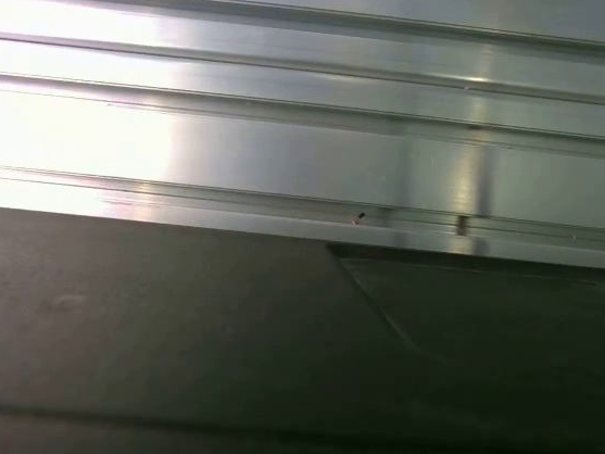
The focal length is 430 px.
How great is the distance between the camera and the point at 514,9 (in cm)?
17.6

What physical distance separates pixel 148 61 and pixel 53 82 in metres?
0.043

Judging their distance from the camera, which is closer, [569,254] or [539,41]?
[539,41]

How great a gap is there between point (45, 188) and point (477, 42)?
7.93 inches

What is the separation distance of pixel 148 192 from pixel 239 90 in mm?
62

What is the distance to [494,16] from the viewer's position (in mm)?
177

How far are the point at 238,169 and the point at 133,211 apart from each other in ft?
0.171

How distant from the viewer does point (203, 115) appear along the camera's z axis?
0.630 feet

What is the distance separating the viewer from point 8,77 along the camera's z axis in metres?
0.188

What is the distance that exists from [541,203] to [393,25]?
105 millimetres

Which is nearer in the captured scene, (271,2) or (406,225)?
(271,2)

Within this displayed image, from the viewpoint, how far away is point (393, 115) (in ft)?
0.627

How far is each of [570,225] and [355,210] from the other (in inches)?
3.98

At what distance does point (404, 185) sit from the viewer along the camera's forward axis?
7.78 inches

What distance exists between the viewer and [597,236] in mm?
199

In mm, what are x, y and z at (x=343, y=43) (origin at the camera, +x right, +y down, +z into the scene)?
(17, -77, 181)

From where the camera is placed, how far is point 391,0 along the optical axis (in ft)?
0.579

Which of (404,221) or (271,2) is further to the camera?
(404,221)

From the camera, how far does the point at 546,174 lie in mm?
197

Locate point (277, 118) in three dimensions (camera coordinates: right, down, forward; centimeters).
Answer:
(-1.1, -4.8, 19.2)

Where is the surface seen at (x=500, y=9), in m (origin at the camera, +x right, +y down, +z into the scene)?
(0.081, -0.090, 0.176)
